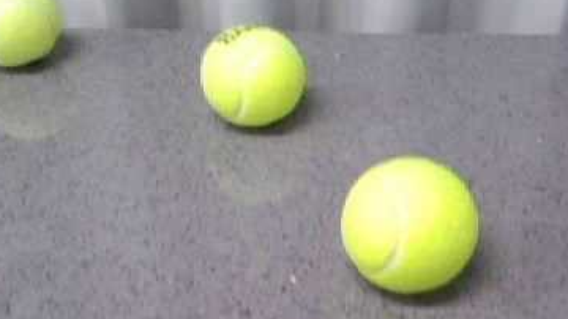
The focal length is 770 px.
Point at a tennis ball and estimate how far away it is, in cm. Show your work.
Pixel: (407, 223)
Opposite edges: (341, 225), (477, 225)
Apparent size = 477 - 341 = 136 px
True size ~ 6.6 cm
Distance = focal length * true size / apparent size = 770 * 6.6 / 136 = 37.4 cm
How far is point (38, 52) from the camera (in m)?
0.59
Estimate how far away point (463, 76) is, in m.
0.60
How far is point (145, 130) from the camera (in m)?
0.53
